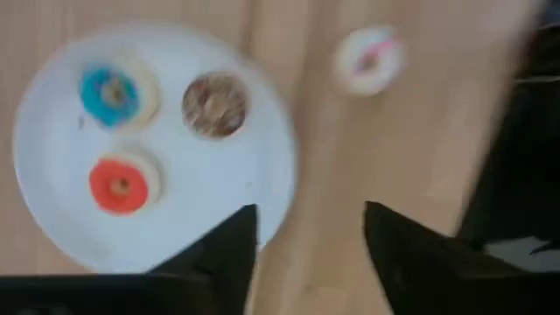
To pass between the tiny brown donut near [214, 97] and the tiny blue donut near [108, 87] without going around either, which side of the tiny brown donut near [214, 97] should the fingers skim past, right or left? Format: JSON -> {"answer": "left"}
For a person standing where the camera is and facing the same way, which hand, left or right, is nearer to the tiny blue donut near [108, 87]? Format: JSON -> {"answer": "left"}
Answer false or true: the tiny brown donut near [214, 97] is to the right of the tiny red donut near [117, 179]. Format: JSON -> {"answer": "true"}
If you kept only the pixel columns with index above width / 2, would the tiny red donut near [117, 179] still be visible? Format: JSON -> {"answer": "no"}
